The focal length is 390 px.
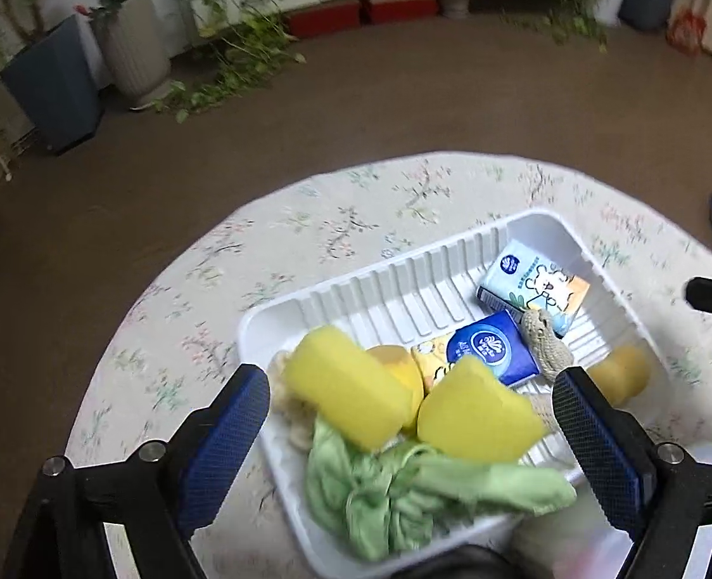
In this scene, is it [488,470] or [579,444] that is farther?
[488,470]

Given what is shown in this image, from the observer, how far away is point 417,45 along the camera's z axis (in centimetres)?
139.9

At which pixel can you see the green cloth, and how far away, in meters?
(412,493), 0.174 meters

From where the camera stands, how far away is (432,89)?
1213mm

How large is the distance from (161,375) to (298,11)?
5.450 feet

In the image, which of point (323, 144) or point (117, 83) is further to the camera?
point (117, 83)

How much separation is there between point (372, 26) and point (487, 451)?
6.139ft

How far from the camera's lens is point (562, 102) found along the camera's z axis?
1.14 m

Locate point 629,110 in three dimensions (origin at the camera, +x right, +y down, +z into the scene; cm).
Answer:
(103.7, -68.5, 111.5)

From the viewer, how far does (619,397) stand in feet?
0.69

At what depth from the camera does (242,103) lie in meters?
1.28

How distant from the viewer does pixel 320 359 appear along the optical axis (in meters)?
0.18

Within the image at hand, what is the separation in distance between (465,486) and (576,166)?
3.643ft

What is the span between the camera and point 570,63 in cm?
129.6

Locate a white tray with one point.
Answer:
(348, 291)

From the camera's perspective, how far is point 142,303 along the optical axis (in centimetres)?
31.9

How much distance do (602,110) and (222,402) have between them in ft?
5.04

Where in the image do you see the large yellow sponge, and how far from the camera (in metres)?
(348, 399), 0.180 metres

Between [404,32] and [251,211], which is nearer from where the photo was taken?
[251,211]

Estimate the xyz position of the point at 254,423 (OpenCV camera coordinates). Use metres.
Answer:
(-0.028, 0.037, 0.101)
